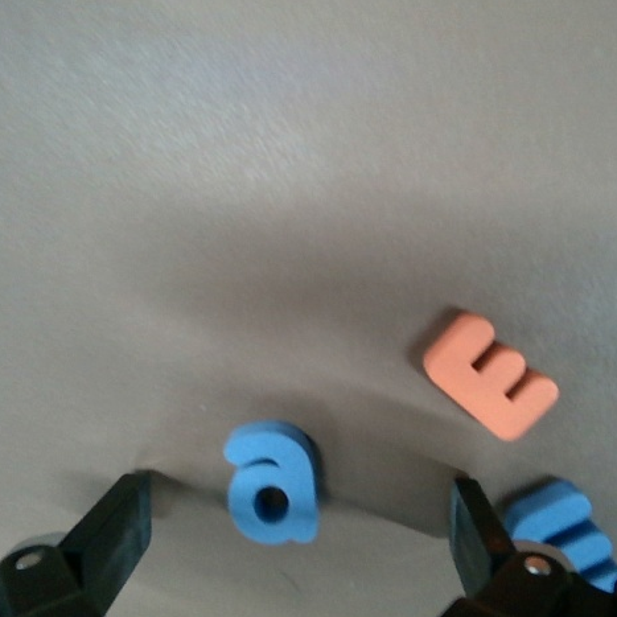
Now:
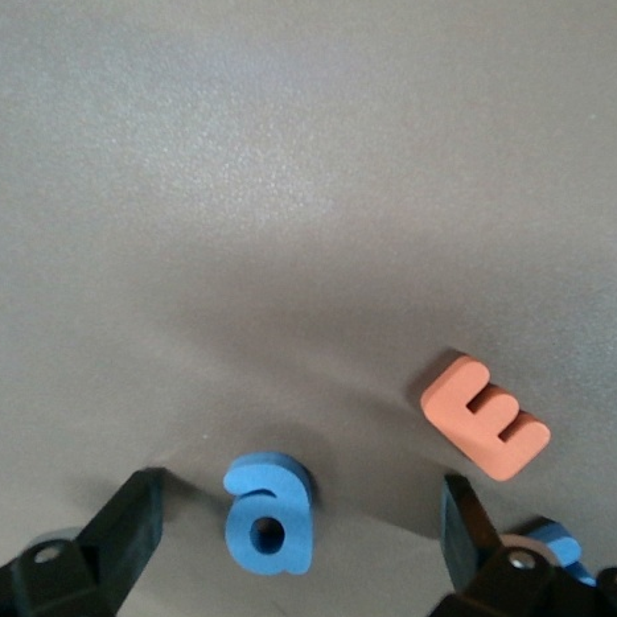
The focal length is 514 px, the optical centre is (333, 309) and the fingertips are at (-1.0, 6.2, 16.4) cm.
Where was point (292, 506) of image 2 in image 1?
[295, 474]
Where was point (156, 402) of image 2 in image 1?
[151, 374]
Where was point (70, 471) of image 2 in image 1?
[61, 459]
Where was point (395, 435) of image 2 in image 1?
[399, 399]
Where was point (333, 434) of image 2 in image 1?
[334, 399]
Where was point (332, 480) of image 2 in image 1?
[335, 446]
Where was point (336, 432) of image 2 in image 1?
[337, 398]
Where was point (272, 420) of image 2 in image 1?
[271, 388]
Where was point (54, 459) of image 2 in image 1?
[43, 448]
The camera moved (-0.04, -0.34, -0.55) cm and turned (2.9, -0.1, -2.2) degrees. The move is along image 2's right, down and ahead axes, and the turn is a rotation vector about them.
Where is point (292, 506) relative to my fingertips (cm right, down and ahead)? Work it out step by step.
In image 1: (295, 474)
Lens distortion: small
With the camera's turn undone = (295, 474) rotated by (-2.9, 0.1, 2.2) degrees = (288, 502)
Parallax in x = 288 − 292 = -4 px, too small to triangulate
Estimated depth ≈ 14.2 cm
Right of the camera = (x − centre x) × depth / focal length = (292 − 333) × 14.2 / 514 = -1.1 cm
Down from the camera = (y − centre y) × depth / focal length = (506 − 309) × 14.2 / 514 = 5.4 cm
From the fingertips = (right, down, depth) − fingertips = (-1.1, 5.4, 14.2) − (-1.0, 6.2, 16.4) = (-0.1, -0.8, -2.2) cm
Would the fingertips close on that exact spot? yes
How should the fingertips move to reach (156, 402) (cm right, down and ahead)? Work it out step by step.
In image 1: (151, 374)
Lens distortion: small
With the camera's turn undone = (151, 374) rotated by (-2.9, 0.1, 2.2) degrees = (148, 393)
Parallax in y = 393 − 402 = -9 px, too small to triangulate
Estimated depth ≈ 14.5 cm
Right of the camera = (x − centre x) × depth / focal length = (156 − 333) × 14.5 / 514 = -5.0 cm
Down from the camera = (y − centre y) × depth / focal length = (402 − 309) × 14.5 / 514 = 2.6 cm
From the fingertips = (right, down, depth) − fingertips = (-5.0, 2.6, 14.5) − (-1.0, 6.2, 16.4) = (-4.0, -3.6, -1.9) cm
Would the fingertips close on that exact spot? no
